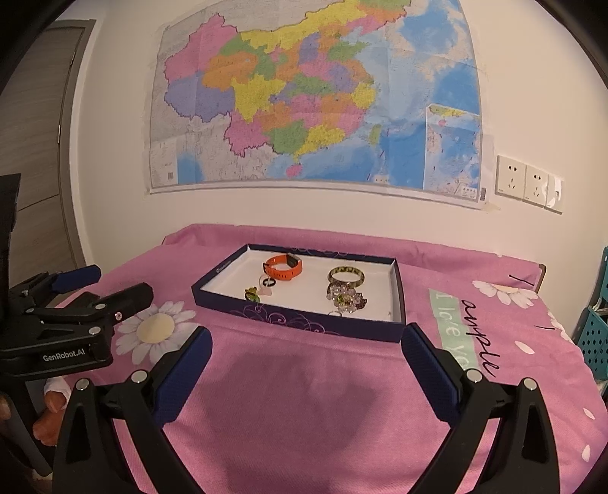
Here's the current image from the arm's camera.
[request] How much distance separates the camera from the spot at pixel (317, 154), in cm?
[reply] 46.1 cm.
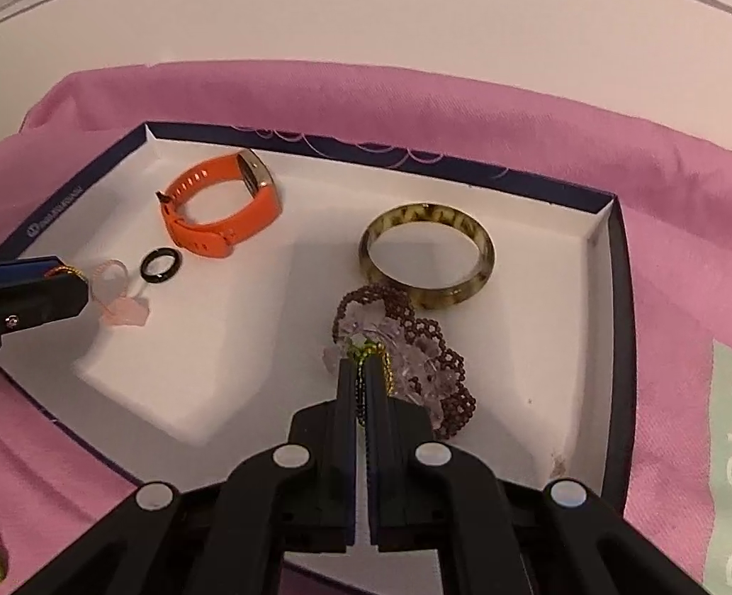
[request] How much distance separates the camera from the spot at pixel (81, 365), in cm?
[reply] 16.9 cm.
